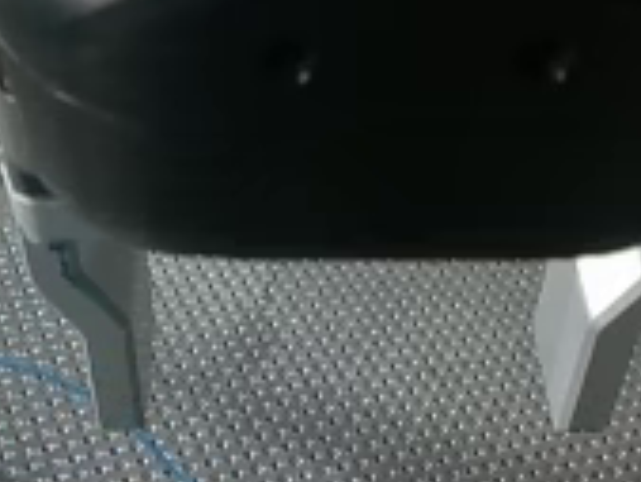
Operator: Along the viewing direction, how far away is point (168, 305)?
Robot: 88.7cm
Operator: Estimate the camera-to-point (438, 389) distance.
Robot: 85.1cm
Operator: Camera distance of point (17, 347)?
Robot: 81.9cm
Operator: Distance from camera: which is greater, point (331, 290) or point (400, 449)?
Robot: point (331, 290)
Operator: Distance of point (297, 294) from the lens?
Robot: 92.4cm
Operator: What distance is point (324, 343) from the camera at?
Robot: 87.4cm
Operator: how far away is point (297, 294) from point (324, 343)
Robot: 6.5cm
